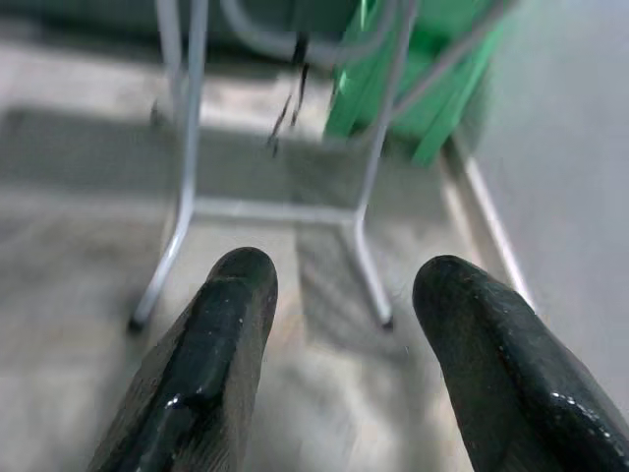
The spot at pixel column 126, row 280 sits 31.6 in from the camera.
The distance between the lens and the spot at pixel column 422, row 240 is 40.0 in.
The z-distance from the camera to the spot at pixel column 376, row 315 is 34.2 in.
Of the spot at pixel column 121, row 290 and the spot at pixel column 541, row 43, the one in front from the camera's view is the spot at pixel column 121, row 290.
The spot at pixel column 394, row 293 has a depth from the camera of 35.7 in.
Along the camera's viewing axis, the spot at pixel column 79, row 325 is 30.0 in out.
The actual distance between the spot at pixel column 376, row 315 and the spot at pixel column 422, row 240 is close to 10.1 in.
